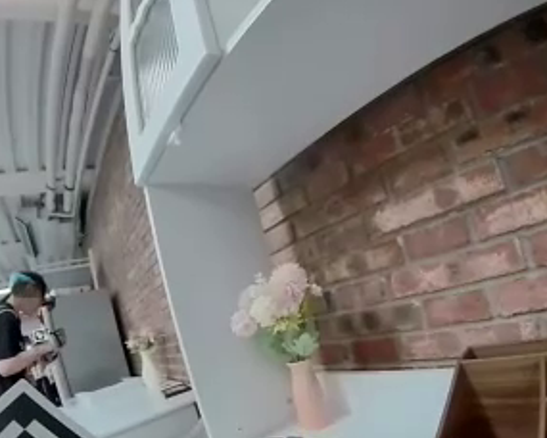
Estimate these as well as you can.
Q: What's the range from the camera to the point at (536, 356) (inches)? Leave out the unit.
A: 8.3
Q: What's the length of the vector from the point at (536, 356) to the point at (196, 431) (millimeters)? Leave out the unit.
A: 919
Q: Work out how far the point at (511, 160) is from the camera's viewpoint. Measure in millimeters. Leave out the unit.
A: 351
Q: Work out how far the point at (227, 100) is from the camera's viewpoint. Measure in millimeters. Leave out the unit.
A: 383
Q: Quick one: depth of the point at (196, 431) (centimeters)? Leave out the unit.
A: 74.1
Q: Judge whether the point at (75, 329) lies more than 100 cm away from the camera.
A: Yes.
